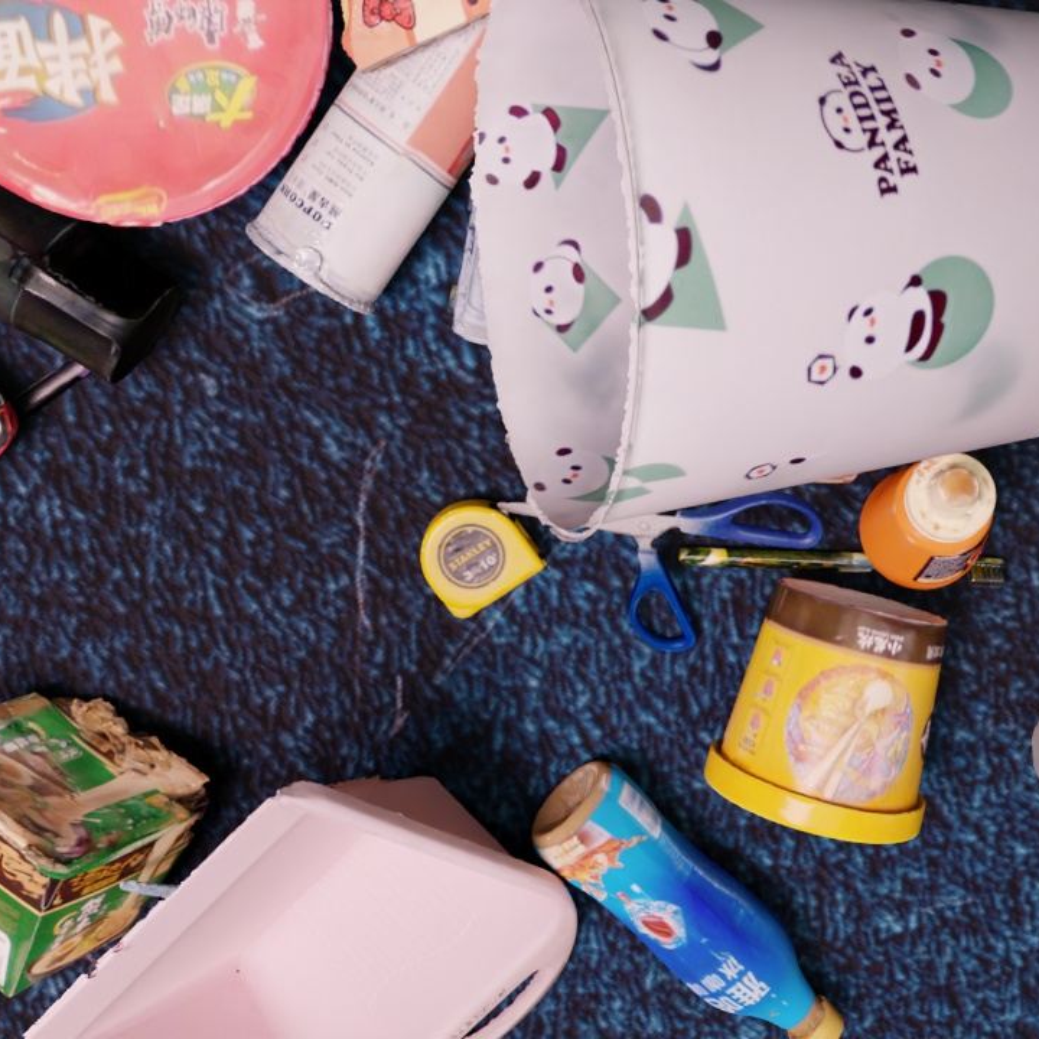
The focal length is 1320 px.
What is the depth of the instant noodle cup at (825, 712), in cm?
70.6
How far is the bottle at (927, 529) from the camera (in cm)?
66.0
